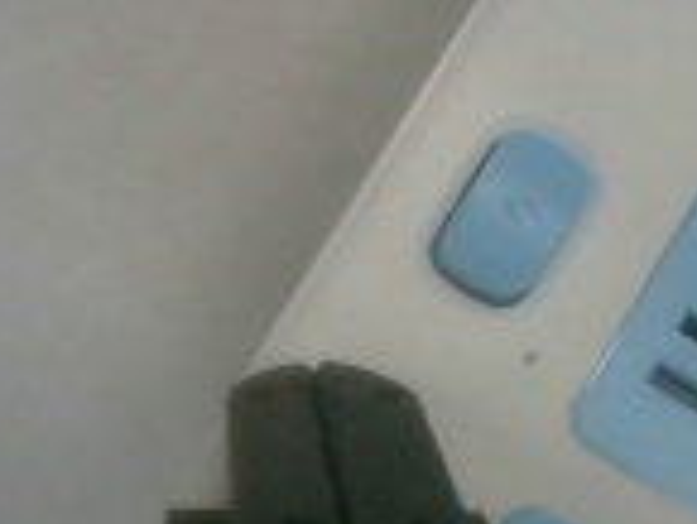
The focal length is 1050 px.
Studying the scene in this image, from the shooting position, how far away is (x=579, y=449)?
0.367 feet

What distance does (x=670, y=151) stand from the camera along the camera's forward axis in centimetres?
11.9

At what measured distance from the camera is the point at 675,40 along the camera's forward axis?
4.76 inches

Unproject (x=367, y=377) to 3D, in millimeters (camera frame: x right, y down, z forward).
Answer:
(2, 12, 111)

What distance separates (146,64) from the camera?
0.15 metres

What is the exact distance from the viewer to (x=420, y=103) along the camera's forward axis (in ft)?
0.39

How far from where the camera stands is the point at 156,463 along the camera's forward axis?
0.14 meters

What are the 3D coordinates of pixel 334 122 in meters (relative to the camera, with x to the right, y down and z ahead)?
(-0.002, -0.019, 0.146)

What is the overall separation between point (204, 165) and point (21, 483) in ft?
0.16

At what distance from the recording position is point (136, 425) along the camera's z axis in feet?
0.45

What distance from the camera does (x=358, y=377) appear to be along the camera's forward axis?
110mm

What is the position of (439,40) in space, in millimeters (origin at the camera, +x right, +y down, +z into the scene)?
(12, -30, 149)

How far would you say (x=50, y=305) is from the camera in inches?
5.46

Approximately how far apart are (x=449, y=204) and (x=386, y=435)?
0.04 metres

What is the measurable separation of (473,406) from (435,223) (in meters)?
0.02

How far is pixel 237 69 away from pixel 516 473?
0.225 ft
